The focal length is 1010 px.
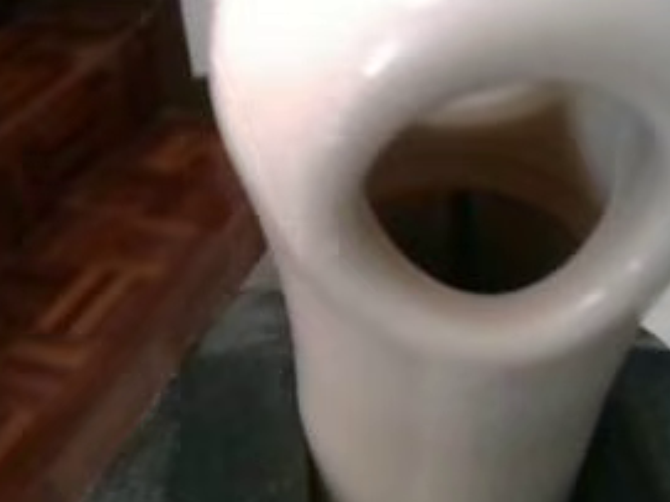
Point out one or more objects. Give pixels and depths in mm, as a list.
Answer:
- broom handle (498, 157): 63 mm

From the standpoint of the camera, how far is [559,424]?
0.063m

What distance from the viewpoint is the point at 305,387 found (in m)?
0.066

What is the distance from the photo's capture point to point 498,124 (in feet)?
0.209

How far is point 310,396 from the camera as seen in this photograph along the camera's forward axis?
0.214 ft

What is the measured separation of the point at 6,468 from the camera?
934 mm
